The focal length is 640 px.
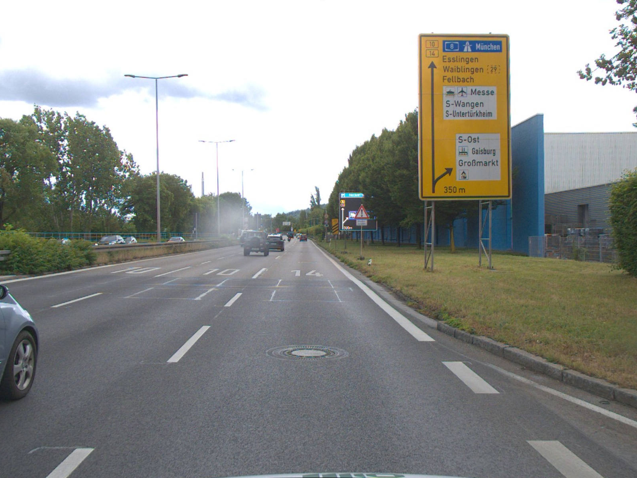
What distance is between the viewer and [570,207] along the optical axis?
6191cm

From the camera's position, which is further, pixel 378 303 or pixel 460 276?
pixel 460 276

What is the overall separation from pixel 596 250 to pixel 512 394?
28485mm

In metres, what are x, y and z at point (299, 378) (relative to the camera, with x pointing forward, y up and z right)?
(6.87, -1.42, -0.20)

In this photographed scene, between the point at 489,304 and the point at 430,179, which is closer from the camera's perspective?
the point at 489,304

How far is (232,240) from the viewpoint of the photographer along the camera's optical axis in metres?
79.1

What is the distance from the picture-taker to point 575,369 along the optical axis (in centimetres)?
679

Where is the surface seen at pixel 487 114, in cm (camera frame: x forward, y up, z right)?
(2249, 417, 592)

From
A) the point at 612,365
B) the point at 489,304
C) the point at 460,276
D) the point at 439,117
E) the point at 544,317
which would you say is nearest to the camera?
the point at 612,365

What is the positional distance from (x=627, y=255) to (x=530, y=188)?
26105 millimetres

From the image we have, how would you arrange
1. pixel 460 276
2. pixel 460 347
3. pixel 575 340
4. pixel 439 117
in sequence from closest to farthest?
1. pixel 575 340
2. pixel 460 347
3. pixel 460 276
4. pixel 439 117

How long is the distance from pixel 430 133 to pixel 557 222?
130 ft

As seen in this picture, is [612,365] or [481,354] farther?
[481,354]

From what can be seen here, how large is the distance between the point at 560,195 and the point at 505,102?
45.4m

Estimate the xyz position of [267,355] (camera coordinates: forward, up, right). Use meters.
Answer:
(8.14, -1.40, -0.64)

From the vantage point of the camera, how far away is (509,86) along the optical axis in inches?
886

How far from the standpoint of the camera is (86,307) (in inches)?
505

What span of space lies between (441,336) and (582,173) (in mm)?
67057

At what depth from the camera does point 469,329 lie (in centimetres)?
955

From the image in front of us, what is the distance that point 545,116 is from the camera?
41.6 meters

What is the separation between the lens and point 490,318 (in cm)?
999

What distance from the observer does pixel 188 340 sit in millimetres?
9193

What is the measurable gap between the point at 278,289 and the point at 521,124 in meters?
32.2
